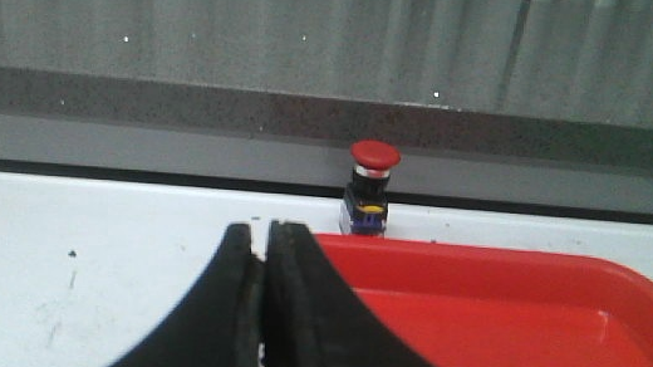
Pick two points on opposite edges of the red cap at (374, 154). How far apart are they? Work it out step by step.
Real span ≈ 3.8 cm
Edge pixels: (350, 151), (400, 158)
Span in pixels = √((400 - 350)² + (158 - 151)²) = 50 px
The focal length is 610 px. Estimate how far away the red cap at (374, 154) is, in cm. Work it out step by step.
Distance = focal length · real span / span in pixels = 610 · 3.8 / 50 = 46.4 cm
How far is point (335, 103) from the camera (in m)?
0.525
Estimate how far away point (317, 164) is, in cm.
55.2
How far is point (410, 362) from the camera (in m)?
0.073
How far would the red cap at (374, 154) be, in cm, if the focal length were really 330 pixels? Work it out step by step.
Distance = focal length · real span / span in pixels = 330 · 3.8 / 50 = 25.1 cm
